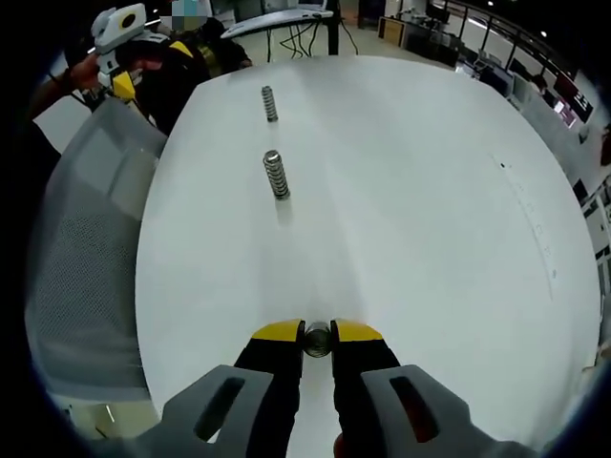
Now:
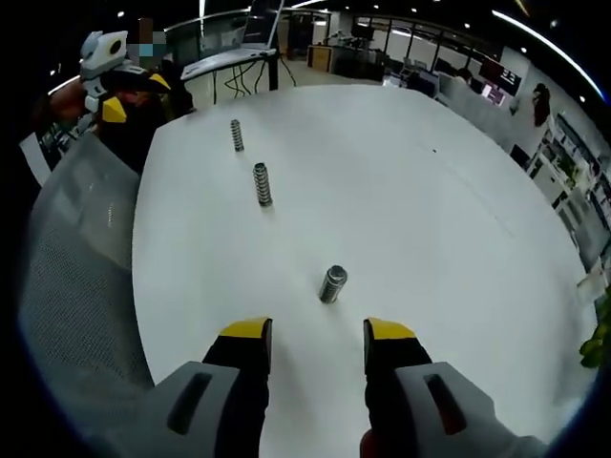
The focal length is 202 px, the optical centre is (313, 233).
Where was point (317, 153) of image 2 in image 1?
[362, 138]
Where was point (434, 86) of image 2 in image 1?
[507, 86]
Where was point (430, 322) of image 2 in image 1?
hidden
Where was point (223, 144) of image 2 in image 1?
[257, 112]
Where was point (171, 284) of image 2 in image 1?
[171, 268]
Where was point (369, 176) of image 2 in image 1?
[418, 182]
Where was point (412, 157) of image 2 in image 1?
[474, 168]
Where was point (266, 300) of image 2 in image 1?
[255, 312]
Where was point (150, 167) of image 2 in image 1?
[177, 132]
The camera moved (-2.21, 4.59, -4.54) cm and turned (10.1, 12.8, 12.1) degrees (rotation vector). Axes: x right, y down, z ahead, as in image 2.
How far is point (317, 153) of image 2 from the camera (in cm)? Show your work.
In image 1: (362, 138)
Lens distortion: too large to triangulate
Estimated depth ~ 31.7 cm
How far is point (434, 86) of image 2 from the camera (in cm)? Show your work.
In image 1: (507, 86)
Lens distortion: too large to triangulate
Estimated depth ~ 273.0 cm
